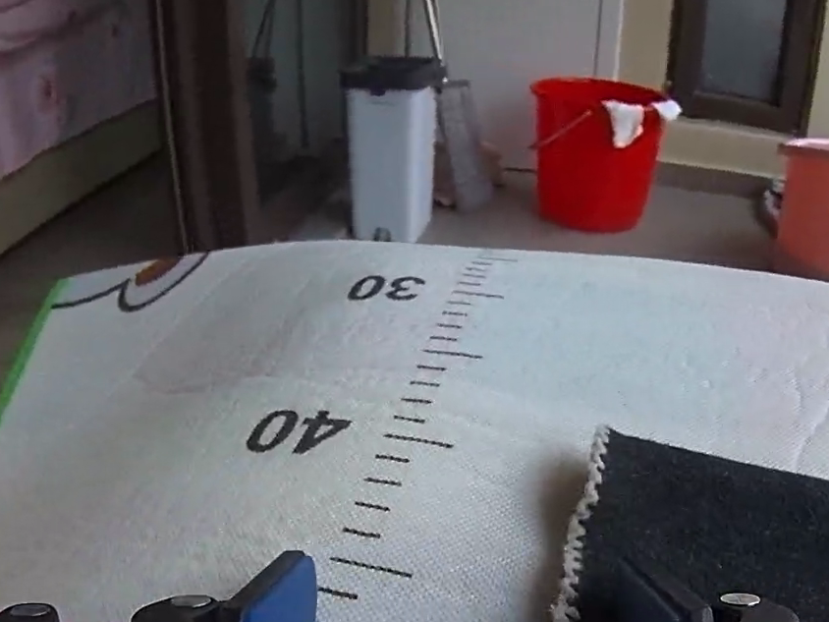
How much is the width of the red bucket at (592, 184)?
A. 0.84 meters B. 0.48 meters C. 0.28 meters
C
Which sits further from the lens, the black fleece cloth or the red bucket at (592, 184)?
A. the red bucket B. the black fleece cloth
A
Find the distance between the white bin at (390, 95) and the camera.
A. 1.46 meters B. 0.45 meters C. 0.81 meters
A
